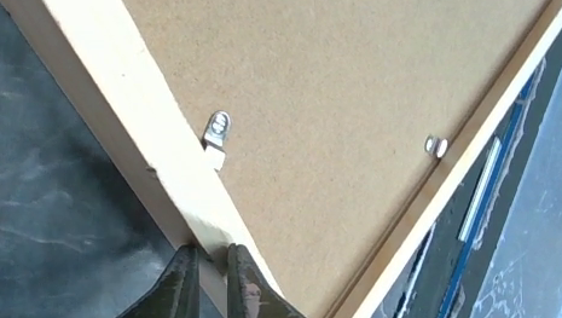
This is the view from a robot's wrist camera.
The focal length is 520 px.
Give the 3D distance separating the spot at pixel (4,50) and the spot at pixel (335,39).

approx. 11.3 cm

The spot at pixel (4,50) — depth?

approx. 10.6 cm

Which lies at the greater depth: the spot at pixel (510,75) or the spot at pixel (162,115)?

the spot at pixel (510,75)

